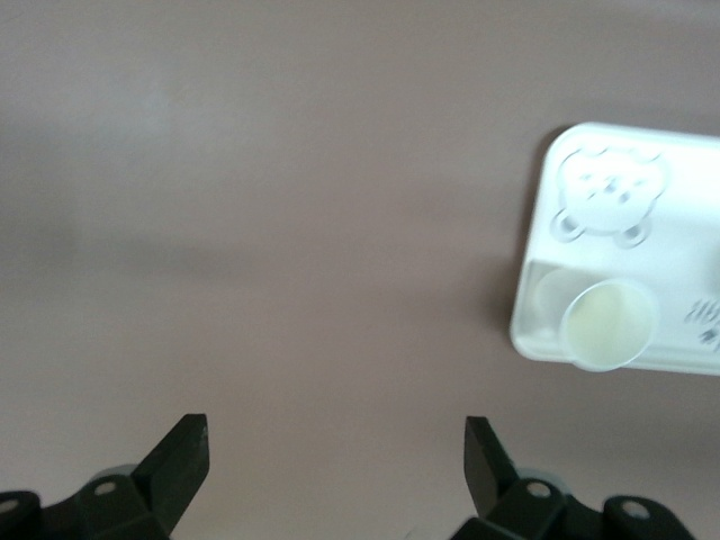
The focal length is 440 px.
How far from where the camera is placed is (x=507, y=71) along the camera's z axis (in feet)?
1.22

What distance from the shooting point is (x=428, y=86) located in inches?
14.75

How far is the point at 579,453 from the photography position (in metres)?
0.47

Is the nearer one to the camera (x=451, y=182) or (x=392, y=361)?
(x=451, y=182)

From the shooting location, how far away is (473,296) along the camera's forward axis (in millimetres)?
423

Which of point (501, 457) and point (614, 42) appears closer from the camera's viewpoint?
point (501, 457)

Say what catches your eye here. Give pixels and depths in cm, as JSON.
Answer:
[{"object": "tray", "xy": [675, 170], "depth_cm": 39.4}]

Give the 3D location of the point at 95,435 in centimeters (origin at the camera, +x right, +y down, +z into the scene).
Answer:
(-28.1, 16.9, 45.2)

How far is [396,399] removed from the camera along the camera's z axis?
0.45 metres

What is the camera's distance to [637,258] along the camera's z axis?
0.41 meters

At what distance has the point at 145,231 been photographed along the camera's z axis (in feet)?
1.31

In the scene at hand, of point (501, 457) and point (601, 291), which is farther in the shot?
point (601, 291)

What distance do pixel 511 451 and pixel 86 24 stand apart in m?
0.57

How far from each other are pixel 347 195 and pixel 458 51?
0.506 feet

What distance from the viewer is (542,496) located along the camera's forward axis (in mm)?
102

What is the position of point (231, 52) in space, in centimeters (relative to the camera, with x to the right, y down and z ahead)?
(-11.1, -18.7, 36.4)

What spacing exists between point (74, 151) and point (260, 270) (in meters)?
0.19

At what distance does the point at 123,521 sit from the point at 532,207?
39.1 cm
